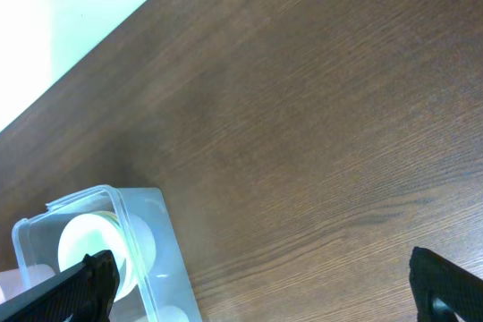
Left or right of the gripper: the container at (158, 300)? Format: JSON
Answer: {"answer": "left"}
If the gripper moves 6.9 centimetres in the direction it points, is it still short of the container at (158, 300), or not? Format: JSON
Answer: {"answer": true}
